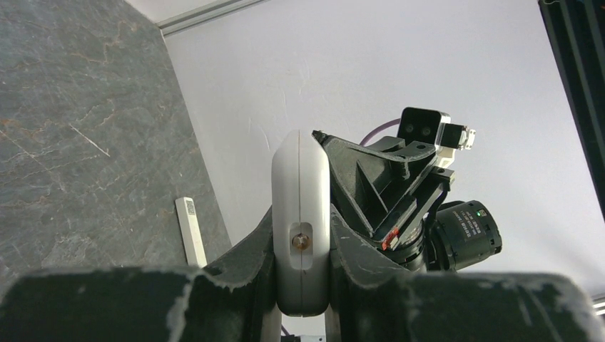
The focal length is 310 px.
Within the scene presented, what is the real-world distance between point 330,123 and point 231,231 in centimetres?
38.6

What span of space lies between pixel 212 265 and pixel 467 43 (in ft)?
2.90

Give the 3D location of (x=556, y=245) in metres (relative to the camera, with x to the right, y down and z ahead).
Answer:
(0.639, 0.189, 0.784)

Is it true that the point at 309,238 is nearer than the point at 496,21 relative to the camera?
Yes

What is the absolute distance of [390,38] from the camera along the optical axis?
781 mm

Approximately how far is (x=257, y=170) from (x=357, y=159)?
0.62 m

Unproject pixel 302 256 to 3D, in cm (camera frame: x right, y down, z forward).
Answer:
(-0.2, 2.4, 8.9)

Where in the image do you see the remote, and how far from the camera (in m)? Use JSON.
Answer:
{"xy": [302, 214], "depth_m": 0.088}

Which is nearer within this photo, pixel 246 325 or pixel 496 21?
pixel 246 325

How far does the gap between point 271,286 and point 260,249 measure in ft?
0.04

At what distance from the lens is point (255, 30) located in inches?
31.38

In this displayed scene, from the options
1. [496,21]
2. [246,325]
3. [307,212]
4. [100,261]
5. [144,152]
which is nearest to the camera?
[246,325]

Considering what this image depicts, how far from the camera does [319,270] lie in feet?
0.29

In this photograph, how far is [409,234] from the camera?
0.24 m

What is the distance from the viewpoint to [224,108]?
80.8 centimetres

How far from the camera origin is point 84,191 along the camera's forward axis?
0.37 metres

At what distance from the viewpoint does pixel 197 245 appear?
1.868 feet

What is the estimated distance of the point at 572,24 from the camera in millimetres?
1847
